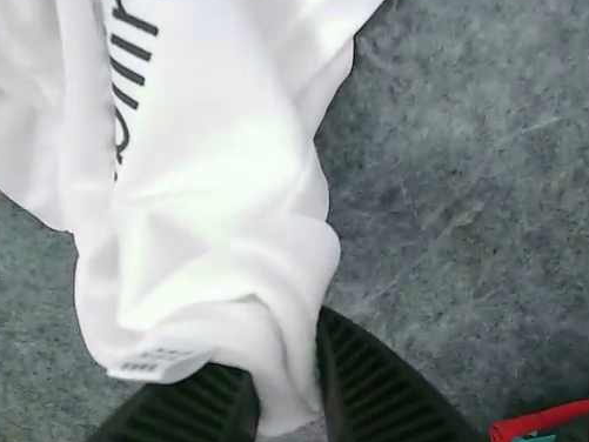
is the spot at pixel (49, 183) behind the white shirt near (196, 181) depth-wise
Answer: Yes
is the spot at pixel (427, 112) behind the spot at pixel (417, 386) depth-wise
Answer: Yes
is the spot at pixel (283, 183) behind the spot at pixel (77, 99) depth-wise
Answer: No
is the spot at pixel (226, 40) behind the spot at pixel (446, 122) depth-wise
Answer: No
